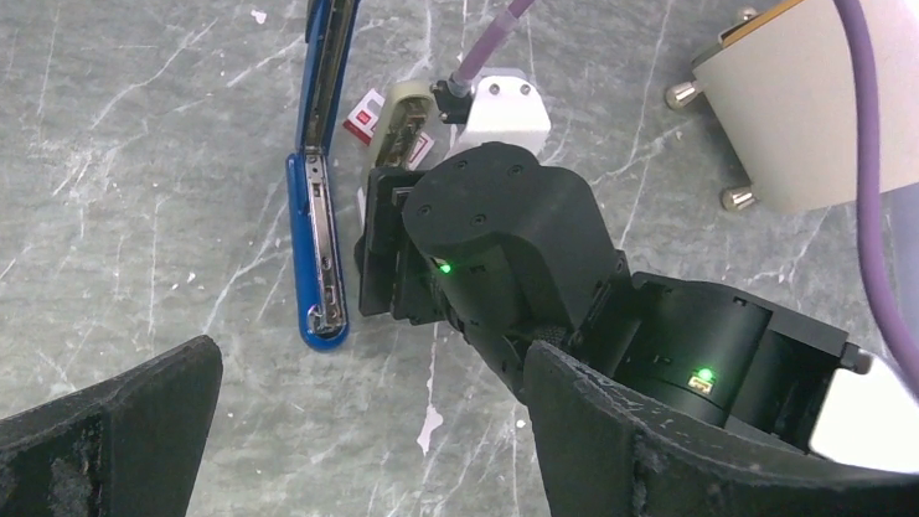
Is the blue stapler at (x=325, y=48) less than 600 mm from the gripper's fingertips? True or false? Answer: True
